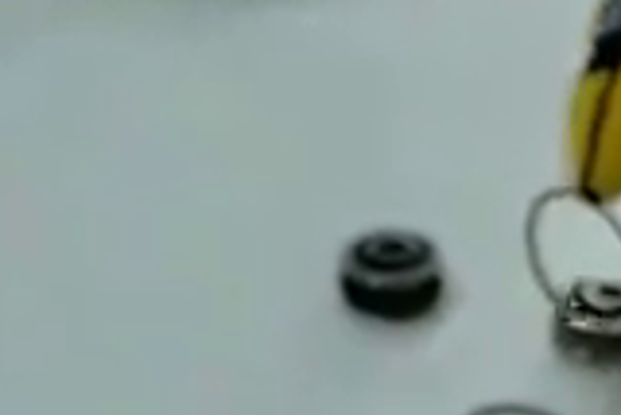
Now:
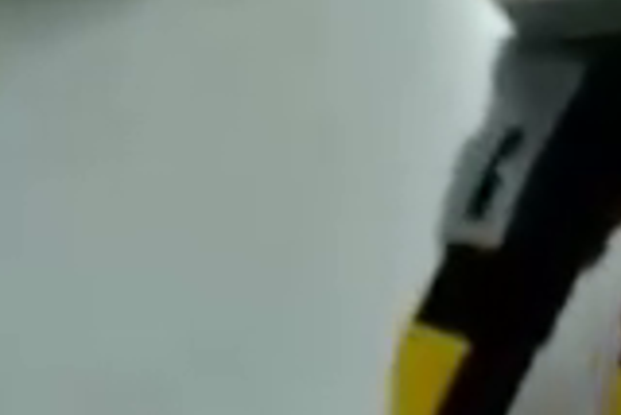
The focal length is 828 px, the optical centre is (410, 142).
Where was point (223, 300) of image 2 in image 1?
[347, 135]
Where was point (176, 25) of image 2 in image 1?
[358, 2]
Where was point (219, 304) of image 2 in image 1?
[344, 136]
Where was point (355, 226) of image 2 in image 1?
[438, 114]
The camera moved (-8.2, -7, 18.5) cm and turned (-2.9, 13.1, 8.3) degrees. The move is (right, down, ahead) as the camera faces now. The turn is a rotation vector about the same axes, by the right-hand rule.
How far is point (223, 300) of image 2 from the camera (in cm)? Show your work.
In image 1: (347, 135)
Lens distortion: small
Without the rotation = (347, 135) rotated by (2.9, -13.1, -8.3) degrees = (147, 116)
Disparity in y = 116 - 300 = -184 px
Pixels from centre = 116 - 142 = -26 px
Depth = (focal length * move down - pixels from centre * move ahead) / disparity = (828 * (-7) - (-26) * 18.5) / (-184) = (-5796 - (-481)) / (-184) = -5315 / (-184) = 28.9 cm
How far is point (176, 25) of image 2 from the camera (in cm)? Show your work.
In image 1: (358, 2)
Lens distortion: too large to triangulate
Depth ≈ 55.9 cm
